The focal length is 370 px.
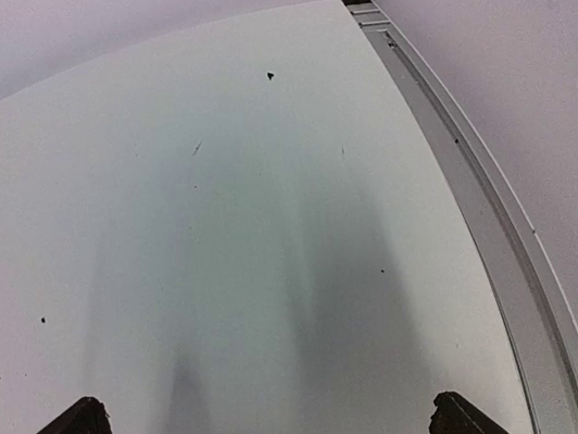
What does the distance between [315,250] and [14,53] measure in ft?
1.420

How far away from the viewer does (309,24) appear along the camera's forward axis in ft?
1.036

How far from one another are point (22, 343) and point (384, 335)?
0.193 m

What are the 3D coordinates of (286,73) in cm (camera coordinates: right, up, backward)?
(-0.1, 10.9, -26.9)

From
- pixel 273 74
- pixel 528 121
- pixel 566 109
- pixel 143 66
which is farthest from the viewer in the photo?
pixel 143 66

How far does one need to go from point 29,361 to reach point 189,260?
10.9 centimetres

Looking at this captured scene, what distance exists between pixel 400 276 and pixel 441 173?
0.070 meters

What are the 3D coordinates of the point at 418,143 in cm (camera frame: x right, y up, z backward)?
(7.8, 4.4, -21.2)

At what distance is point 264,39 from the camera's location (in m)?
0.307

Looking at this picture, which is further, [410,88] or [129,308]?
[410,88]

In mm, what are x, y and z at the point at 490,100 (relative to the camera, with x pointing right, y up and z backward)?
(119, 69, -193)

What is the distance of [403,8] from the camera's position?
0.278 metres

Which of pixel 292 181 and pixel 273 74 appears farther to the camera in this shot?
pixel 273 74

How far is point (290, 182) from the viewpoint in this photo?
0.676 feet

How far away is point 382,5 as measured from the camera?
323 millimetres

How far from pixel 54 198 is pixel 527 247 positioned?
29.7 centimetres

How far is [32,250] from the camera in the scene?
204 millimetres

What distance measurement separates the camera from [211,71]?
0.287 meters

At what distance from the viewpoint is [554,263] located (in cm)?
15.8

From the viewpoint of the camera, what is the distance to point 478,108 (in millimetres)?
209

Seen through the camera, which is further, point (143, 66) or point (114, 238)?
point (143, 66)

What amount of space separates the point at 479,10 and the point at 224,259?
0.199m

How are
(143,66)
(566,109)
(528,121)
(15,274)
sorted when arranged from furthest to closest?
(143,66)
(15,274)
(528,121)
(566,109)
